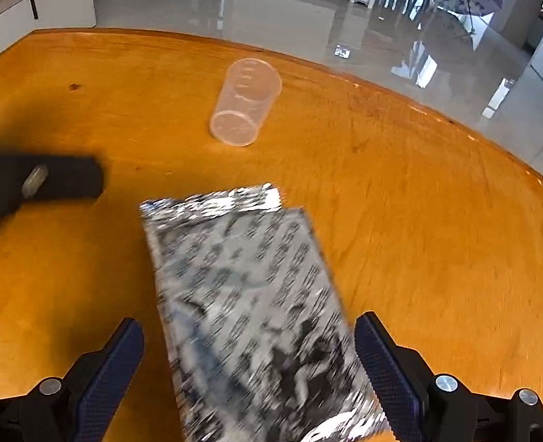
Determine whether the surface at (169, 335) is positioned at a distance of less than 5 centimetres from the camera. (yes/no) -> no
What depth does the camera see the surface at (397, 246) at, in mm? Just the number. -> 182
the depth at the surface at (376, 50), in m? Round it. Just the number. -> 1.47
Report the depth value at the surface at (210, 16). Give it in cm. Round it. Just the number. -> 135
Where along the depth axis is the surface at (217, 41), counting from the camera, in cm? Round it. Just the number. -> 30
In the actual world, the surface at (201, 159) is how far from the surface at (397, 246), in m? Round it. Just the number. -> 0.13
